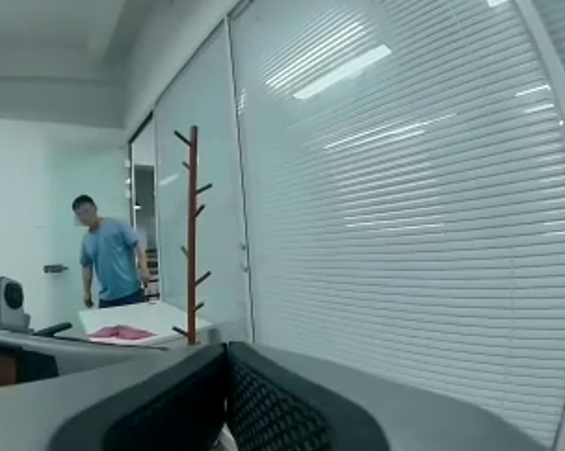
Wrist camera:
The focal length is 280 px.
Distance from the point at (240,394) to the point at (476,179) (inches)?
From the point at (476,179) to the point at (240,394) it is 34.6 in.

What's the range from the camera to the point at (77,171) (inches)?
The z-distance from the camera to the point at (77,171) is 109.1 in.

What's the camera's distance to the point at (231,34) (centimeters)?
Measured from the camera, the point at (231,34) is 154.0 cm away.

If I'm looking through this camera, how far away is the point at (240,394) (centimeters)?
The point at (240,394) sits 9.1 cm from the camera.

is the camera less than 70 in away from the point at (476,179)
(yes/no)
yes

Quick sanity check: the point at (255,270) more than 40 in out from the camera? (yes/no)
yes

